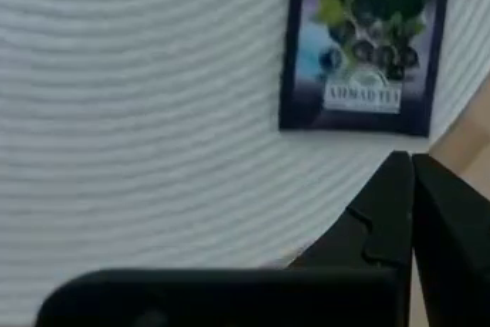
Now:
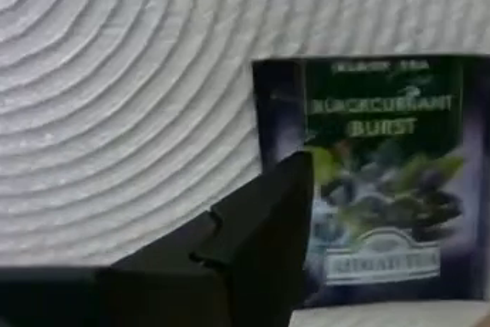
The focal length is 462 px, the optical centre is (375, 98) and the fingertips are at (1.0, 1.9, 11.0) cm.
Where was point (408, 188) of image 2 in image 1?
[388, 38]
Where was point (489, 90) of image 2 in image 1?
out of view
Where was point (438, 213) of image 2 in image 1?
[404, 62]
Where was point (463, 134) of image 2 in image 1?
[425, 6]
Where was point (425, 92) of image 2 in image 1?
out of view
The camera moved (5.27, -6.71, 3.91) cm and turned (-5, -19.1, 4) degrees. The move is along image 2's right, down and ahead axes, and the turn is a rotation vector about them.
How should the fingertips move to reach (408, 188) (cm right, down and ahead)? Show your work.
Same point in image 1: (388, 38)
Lens distortion: small
Without the rotation = (388, 38) rotated by (5, 19.1, -4) degrees = (545, -16)
Disparity in y = -16 - 188 = -204 px
Pixels from centre = -16 - 98 = -114 px
Depth = (focal length * move down - pixels from centre * move ahead) / disparity = (462 * (-6.71) - (-114) * 3.91) / (-204) = (-3100.02 - (-445.74)) / (-204) = -2654.28 / (-204) = 13.0 cm
Right of the camera = (x - centre x) * depth / focal length = (408 - 375) * 13.0 / 462 = 0.9 cm
Down from the camera = (y - centre y) * depth / focal length = (188 - 98) * 13.0 / 462 = 2.5 cm
From the fingertips = (right, down, depth) - fingertips = (0.9, 2.5, 13.0) - (1.0, 1.9, 11.0) = (-0.1, 0.6, 2.0) cm
Between the fingers? no
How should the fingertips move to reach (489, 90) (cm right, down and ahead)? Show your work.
Same point in image 1: out of view, so can't triangulate
Depth ≈ 12.7 cm
Right of the camera = (x - centre x) * depth / focal length = (489 - 375) * 12.7 / 462 = 3.1 cm
Down from the camera = (y - centre y) * depth / focal length = (90 - 98) * 12.7 / 462 = -0.2 cm
From the fingertips = (right, down, depth) - fingertips = (3.1, -0.2, 12.7) - (1.0, 1.9, 11.0) = (2.1, -2.1, 1.7) cm
Between the fingers? no
